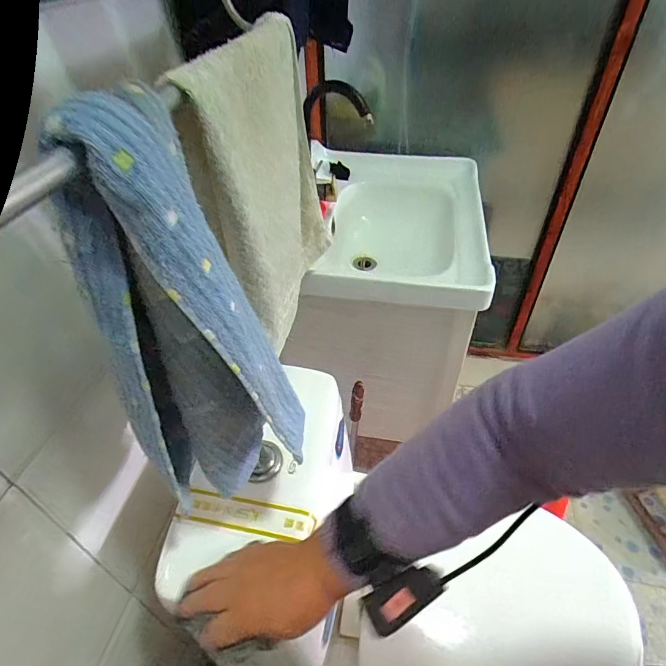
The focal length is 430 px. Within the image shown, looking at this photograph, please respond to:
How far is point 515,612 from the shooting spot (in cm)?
64.4

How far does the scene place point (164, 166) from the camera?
0.25 metres

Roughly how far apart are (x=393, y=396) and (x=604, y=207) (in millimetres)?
759

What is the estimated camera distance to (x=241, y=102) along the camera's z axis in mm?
392

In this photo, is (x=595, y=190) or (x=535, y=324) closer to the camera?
(x=595, y=190)

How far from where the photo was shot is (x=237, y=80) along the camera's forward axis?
1.240 feet

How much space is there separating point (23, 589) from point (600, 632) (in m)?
0.75

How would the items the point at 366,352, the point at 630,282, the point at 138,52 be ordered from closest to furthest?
the point at 138,52, the point at 366,352, the point at 630,282

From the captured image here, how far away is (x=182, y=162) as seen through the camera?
0.28 m

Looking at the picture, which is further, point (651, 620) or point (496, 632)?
point (651, 620)

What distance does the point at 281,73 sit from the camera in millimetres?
474

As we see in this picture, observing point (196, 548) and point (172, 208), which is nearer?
point (172, 208)

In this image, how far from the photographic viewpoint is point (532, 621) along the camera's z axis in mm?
641

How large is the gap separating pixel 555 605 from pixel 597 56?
116.6 cm

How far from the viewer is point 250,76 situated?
0.40 m

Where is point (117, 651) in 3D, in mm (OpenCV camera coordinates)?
(-277, 409, 550)

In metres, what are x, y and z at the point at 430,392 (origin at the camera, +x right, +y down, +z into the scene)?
(0.223, 0.135, 0.977)

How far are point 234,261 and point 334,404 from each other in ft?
1.23

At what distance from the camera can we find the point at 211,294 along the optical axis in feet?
0.92

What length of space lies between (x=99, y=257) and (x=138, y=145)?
0.07m

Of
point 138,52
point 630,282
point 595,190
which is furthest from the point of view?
point 630,282

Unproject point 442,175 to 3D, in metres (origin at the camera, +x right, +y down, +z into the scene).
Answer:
(0.266, -0.380, 1.038)

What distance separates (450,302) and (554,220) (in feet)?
2.11
